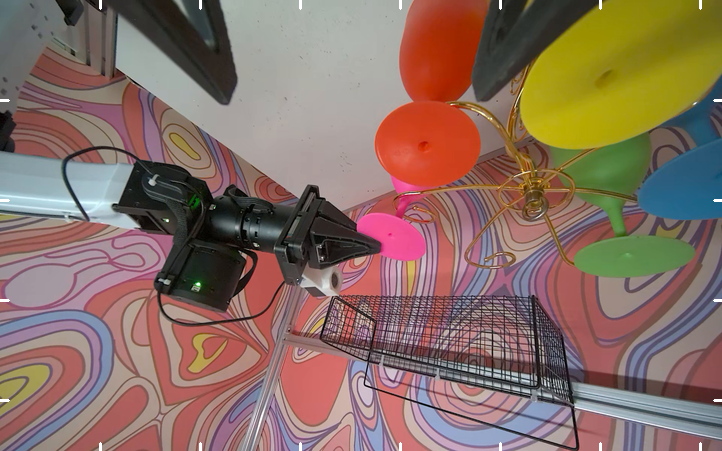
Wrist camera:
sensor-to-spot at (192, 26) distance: 3 inches.
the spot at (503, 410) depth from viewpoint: 16 inches.
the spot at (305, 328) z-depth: 33 inches.
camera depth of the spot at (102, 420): 22 inches.
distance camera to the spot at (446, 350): 20 inches.
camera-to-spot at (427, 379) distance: 20 inches.
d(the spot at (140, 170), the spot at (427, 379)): 22 inches.
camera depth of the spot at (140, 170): 11 inches.
